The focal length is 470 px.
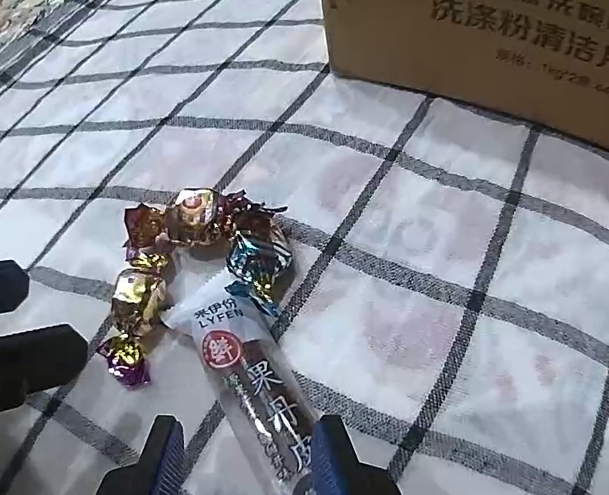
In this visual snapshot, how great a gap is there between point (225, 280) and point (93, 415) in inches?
2.78

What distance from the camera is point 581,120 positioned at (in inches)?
7.61

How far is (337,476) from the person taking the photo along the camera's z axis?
88 millimetres

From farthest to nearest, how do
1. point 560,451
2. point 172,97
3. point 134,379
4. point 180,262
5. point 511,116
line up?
point 172,97
point 511,116
point 180,262
point 134,379
point 560,451

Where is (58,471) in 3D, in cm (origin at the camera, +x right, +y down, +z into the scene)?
(-8.9, 8.1, 14.1)

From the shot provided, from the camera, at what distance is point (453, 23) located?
18.4 cm

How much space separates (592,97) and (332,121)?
126 mm

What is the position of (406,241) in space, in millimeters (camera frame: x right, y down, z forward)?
(40, -3, 182)

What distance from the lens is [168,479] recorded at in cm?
9.2

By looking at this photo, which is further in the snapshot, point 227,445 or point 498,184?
point 498,184

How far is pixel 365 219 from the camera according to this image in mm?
189

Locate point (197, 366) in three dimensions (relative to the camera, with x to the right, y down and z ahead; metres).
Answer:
(-0.038, 0.042, 0.160)

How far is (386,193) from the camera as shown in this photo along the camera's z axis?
0.641ft

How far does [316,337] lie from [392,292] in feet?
0.11

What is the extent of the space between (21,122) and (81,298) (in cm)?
16.4

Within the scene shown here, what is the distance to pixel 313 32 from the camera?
272 mm

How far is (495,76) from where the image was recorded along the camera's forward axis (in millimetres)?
198

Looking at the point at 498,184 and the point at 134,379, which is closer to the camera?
the point at 134,379

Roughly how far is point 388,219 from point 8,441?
177mm

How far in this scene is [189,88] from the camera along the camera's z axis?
25.2 cm

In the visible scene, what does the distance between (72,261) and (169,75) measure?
13.2 cm

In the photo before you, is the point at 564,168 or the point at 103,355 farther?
the point at 564,168

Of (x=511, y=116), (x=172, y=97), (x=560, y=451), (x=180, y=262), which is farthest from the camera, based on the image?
(x=172, y=97)
